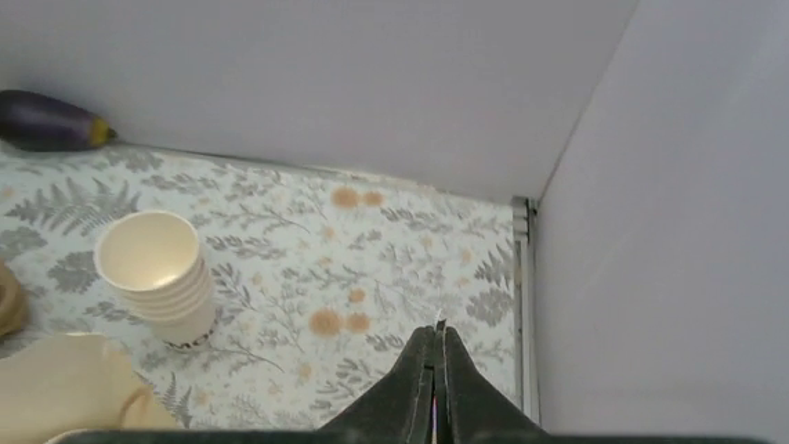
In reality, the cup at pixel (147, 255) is 9.3 cm wide.
